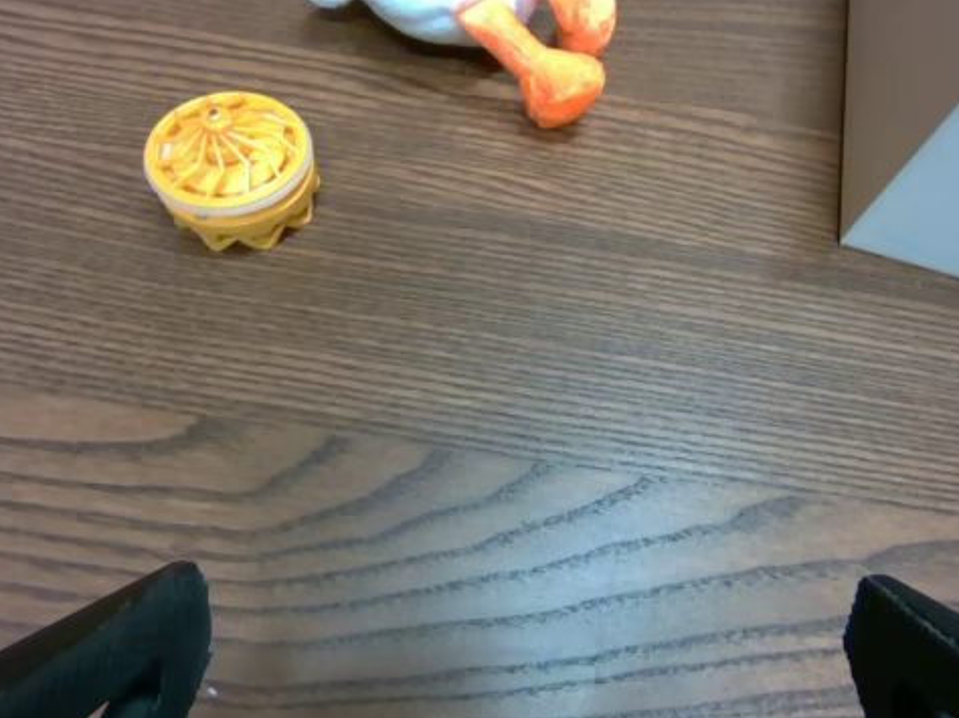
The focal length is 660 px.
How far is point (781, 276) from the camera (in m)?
0.241
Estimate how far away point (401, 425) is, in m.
0.199
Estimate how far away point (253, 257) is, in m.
0.218
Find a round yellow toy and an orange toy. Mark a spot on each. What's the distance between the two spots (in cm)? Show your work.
Round yellow toy: at (231, 170), depth ≈ 20.2 cm
Orange toy: at (559, 71), depth ≈ 23.7 cm
Difference in the image plane ≈ 11.2 cm
Depth difference = 23.7 − 20.2 = 3.5 cm
Total distance = √(difference in the image plane² + depth difference²) = √(11.2² + 3.5²) = 11.7 cm
